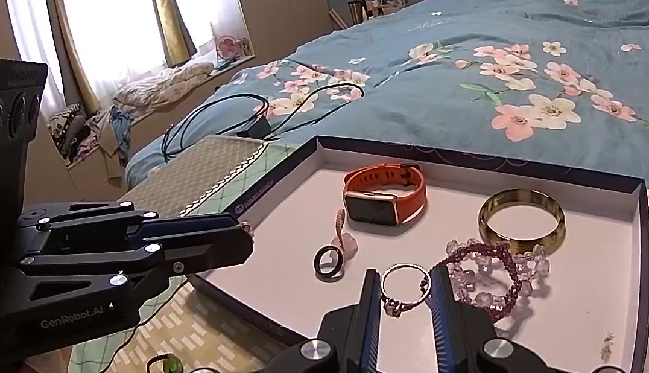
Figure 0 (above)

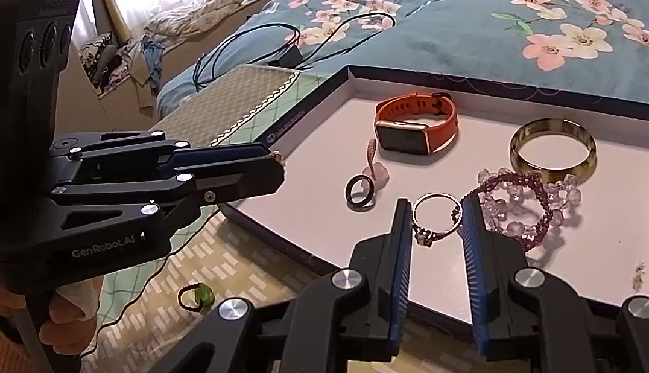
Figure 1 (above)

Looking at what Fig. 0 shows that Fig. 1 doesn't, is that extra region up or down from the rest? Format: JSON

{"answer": "up"}

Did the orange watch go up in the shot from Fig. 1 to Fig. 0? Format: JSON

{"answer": "no"}

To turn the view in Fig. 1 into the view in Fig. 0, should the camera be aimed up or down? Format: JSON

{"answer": "up"}

